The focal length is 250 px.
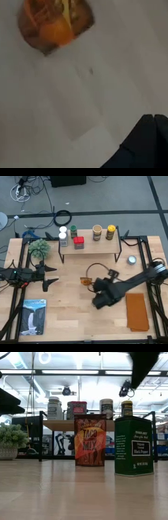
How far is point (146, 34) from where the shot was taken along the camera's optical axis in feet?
1.054

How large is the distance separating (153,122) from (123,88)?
0.694 ft

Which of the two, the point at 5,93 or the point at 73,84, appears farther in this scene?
the point at 73,84

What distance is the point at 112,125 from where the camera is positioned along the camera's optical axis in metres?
0.290

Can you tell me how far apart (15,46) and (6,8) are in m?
0.038

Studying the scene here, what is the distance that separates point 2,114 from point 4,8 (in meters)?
0.105

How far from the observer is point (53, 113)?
10.54 inches

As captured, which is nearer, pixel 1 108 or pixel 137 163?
pixel 137 163

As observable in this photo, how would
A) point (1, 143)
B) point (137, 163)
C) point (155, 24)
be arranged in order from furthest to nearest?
point (155, 24), point (1, 143), point (137, 163)

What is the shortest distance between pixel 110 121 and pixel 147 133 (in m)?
0.211

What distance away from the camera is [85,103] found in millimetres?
282

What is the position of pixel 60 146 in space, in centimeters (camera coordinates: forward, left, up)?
(26.7, 2.3, -6.5)

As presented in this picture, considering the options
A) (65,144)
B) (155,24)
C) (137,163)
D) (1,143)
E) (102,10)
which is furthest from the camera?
(155,24)

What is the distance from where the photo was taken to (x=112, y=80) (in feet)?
0.972

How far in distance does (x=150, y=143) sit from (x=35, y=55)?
0.212m

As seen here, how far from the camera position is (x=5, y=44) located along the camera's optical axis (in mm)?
259

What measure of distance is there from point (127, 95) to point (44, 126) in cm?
10.3

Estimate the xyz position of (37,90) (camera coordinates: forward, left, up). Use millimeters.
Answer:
(265, 45, -7)

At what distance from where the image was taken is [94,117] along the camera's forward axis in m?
0.283

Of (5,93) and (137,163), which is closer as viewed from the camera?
(137,163)

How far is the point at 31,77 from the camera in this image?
264 millimetres

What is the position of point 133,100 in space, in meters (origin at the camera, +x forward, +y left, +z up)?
(0.303, -0.062, -0.020)

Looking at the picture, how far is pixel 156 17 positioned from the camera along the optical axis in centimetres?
33.1
